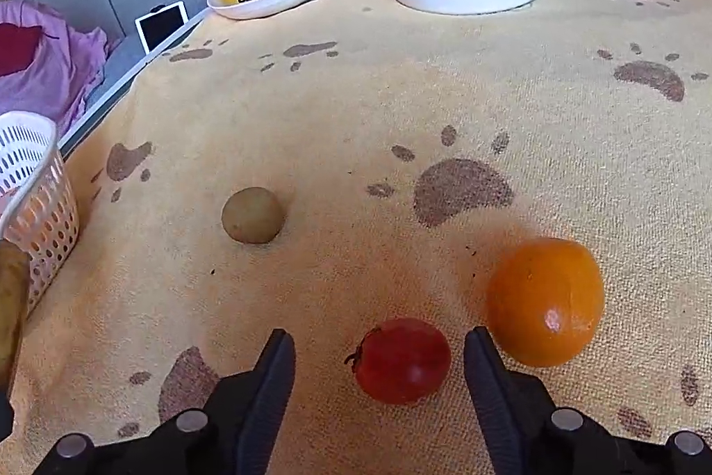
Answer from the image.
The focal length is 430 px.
**Question:** Using the small red tomato located at [400, 361] as the anchor, say whether the basket located at [14, 151] is right or left of it in the image.
**Answer:** Left

**Question:** So the gripper opens to 5 cm. Is the small red tomato located at [400, 361] too wide for it? Answer yes or no.
**Answer:** No

**Question:** In the photo, compared with the small red tomato located at [400, 361], is the orange located at [547, 289] down or up?
**Answer:** Up

